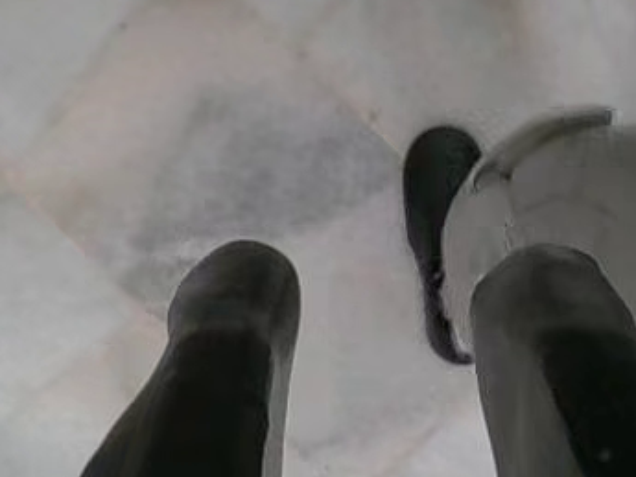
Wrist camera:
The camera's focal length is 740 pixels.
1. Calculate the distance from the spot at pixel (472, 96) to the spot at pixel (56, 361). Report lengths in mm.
Around 398 mm.
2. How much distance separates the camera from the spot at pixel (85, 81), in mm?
Around 586 mm.
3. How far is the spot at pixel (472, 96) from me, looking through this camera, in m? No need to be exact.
Around 0.56 m.
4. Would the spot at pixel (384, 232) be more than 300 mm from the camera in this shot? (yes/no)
Yes.
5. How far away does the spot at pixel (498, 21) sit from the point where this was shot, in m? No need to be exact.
Around 0.56 m.
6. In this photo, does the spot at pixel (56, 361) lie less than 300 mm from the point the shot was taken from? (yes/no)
No.
